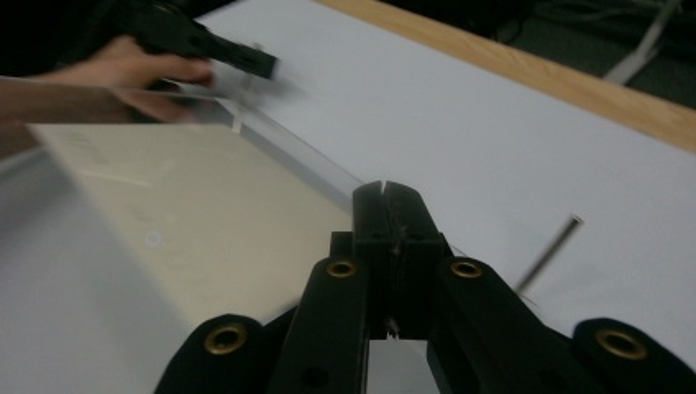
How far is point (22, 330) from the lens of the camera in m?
0.246

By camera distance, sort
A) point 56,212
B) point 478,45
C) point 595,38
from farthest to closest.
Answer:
point 595,38 > point 478,45 > point 56,212

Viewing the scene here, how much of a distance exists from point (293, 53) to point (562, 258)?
1.221 ft

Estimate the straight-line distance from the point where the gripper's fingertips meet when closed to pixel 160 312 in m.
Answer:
0.207

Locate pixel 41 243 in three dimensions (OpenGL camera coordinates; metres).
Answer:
(-0.252, -0.039, -0.292)

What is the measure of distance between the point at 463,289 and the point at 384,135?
0.285 metres

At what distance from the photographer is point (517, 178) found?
0.968ft

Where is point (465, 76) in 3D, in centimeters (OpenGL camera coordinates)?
(12.9, 13.2, -39.0)

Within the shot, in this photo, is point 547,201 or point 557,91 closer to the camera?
point 547,201

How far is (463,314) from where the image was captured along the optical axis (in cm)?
6.0

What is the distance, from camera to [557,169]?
0.975 ft

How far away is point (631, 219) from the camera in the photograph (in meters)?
0.262

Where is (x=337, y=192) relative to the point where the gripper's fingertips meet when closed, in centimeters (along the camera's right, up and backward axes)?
(-1.7, 1.0, -18.8)

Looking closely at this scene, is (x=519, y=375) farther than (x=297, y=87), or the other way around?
(x=297, y=87)

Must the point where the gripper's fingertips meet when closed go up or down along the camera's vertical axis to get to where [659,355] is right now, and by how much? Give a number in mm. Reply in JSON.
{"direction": "down", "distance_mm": 17}

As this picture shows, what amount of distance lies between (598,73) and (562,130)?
1.407 m

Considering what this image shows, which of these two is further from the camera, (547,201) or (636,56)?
(636,56)

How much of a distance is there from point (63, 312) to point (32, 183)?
0.162m

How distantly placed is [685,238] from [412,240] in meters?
0.281

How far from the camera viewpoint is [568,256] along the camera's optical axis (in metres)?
0.248

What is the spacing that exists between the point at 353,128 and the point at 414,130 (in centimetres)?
5.9

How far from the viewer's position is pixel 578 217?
0.267 meters

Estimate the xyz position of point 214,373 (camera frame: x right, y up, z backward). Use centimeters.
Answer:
(-1.9, -2.5, -5.1)

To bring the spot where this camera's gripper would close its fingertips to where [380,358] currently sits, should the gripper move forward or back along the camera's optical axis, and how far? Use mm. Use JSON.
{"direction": "forward", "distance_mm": 103}

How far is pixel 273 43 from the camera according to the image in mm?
469

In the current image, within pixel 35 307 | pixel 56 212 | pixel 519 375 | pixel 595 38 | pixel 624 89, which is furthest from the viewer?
pixel 595 38

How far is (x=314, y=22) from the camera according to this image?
0.499 metres
